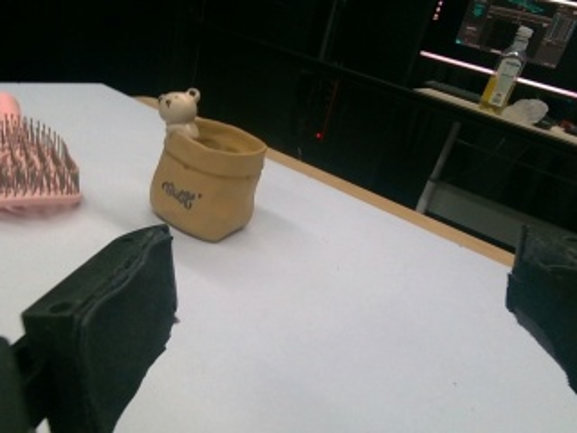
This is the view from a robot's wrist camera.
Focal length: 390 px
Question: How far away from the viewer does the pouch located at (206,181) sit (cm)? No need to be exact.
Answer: About 29 centimetres.

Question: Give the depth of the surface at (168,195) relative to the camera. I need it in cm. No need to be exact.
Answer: About 31 centimetres.

